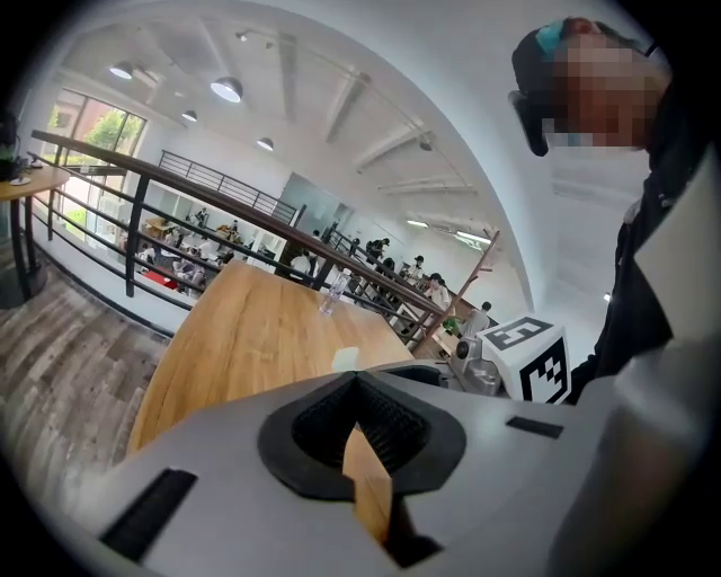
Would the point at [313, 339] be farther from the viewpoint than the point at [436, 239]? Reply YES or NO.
NO
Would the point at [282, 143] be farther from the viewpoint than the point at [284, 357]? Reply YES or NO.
YES
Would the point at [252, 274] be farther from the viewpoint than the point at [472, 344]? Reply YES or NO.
YES
